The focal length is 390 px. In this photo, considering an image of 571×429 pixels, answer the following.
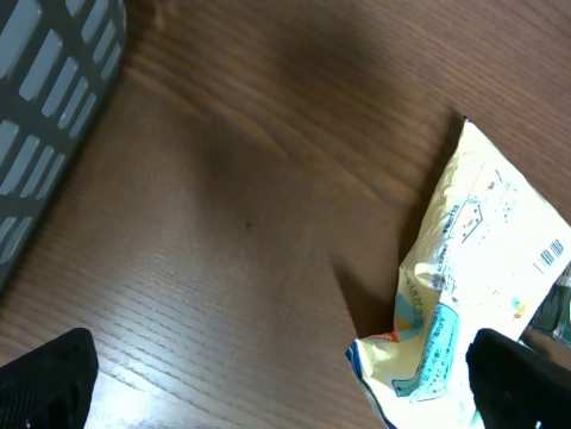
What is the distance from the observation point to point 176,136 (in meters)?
0.26

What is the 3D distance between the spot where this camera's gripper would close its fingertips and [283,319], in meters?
0.18

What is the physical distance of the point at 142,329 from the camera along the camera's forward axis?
0.822 ft

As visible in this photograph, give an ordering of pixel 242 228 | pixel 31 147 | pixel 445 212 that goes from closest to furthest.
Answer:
pixel 31 147
pixel 445 212
pixel 242 228

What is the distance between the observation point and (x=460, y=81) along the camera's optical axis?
1.005ft

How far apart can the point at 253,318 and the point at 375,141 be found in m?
0.16

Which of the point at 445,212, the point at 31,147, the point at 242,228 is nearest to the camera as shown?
the point at 31,147

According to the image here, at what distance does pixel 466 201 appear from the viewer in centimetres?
24.6

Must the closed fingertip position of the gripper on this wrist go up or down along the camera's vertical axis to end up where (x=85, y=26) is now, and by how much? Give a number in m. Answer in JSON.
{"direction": "up", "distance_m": 0.112}

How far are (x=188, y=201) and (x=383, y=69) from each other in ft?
0.58

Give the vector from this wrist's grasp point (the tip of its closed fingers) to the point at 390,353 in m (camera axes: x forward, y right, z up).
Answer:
(0.123, 0.062, -0.044)

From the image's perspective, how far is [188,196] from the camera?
261 mm

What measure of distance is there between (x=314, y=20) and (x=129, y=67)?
0.14m

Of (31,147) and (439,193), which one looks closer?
(31,147)

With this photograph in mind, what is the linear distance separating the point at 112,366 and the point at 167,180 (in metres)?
0.13

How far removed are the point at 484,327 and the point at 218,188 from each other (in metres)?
0.20

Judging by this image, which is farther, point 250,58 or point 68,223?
point 250,58

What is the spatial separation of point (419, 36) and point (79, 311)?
1.037 feet

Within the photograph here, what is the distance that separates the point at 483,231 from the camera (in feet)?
0.81

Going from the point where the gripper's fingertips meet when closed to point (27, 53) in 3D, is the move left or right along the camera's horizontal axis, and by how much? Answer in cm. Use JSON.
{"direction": "left", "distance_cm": 8.4}

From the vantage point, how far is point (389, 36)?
29.7 centimetres

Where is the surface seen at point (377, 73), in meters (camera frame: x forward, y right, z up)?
(0.293, 0.070, 0.107)

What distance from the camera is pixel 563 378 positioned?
0.228ft

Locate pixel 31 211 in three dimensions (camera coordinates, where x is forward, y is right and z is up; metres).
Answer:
(0.196, -0.131, 0.002)

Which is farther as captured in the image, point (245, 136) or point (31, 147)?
point (245, 136)

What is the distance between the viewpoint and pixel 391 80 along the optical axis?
0.29 meters

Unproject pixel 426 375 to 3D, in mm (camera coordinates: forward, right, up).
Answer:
(207, 75, -86)
